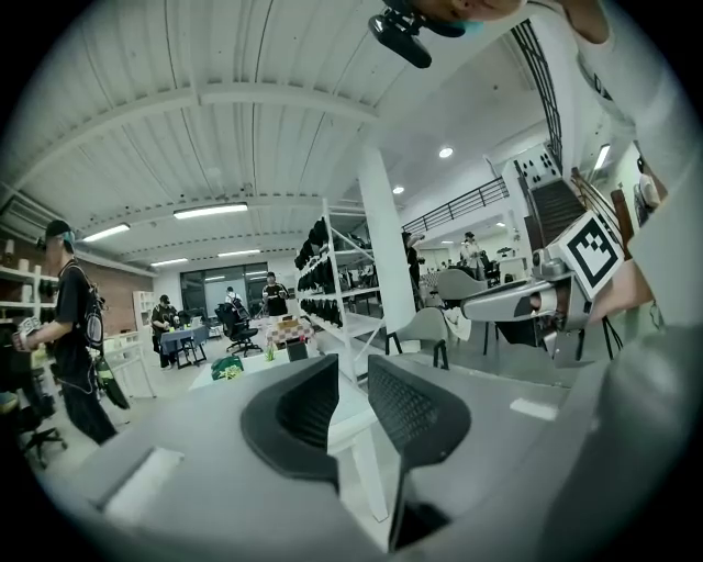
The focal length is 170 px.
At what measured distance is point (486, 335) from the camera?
1137 millimetres

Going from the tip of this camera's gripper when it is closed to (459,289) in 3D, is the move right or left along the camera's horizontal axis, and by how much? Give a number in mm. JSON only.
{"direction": "right", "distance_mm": 873}

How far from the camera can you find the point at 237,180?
6.347 feet

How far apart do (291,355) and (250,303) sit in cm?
490.0

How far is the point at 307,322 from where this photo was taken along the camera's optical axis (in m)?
2.391

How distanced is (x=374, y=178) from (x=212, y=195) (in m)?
2.530

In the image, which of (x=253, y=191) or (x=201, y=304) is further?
(x=201, y=304)

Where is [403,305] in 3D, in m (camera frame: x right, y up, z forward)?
(0.474, -0.267, 1.525)

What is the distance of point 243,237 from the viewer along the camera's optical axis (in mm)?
3901

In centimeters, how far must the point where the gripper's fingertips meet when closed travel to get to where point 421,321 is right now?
138.3

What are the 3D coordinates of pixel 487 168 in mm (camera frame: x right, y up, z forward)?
(5251, 4316, 4759)

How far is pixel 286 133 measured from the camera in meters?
1.443

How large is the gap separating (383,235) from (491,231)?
7.254 m

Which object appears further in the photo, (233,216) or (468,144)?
(468,144)

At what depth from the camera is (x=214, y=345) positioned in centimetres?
352.2

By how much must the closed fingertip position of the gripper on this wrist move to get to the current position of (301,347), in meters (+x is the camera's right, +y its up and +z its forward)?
(-0.246, -0.265, 0.593)

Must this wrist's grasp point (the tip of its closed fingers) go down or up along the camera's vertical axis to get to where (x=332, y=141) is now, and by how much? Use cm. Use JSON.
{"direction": "up", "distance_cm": 176.1}

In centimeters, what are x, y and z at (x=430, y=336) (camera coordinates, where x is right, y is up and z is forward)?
(61.3, -47.4, 122.5)

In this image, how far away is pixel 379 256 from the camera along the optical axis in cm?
162.0

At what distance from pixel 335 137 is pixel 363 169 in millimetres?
613

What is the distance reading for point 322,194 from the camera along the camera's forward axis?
115.08 inches

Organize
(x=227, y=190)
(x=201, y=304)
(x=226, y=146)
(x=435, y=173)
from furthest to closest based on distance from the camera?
1. (x=435, y=173)
2. (x=201, y=304)
3. (x=227, y=190)
4. (x=226, y=146)

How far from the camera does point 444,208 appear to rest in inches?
251.99

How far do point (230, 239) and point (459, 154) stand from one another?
796.7 centimetres

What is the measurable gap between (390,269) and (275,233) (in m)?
3.832

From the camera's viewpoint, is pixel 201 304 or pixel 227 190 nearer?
pixel 227 190

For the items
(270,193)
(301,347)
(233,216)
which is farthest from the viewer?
(233,216)
